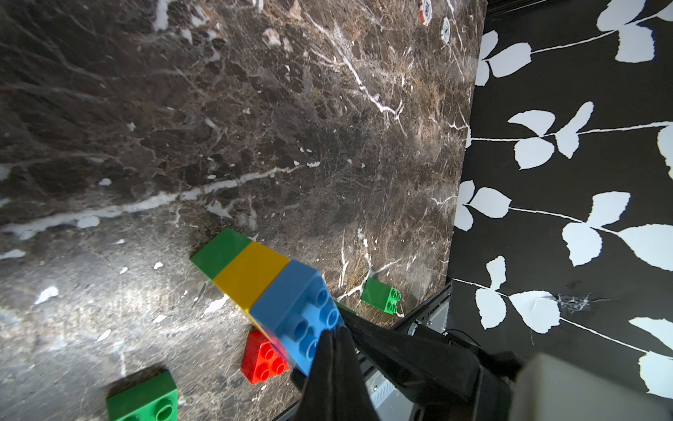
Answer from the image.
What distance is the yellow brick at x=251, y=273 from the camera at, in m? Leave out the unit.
0.123
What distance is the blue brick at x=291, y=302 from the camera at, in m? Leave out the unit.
0.099
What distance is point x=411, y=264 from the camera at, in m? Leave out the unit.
0.458
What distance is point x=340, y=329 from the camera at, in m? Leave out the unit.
0.089
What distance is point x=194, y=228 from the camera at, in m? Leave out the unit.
0.160
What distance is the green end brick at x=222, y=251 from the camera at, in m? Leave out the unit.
0.149
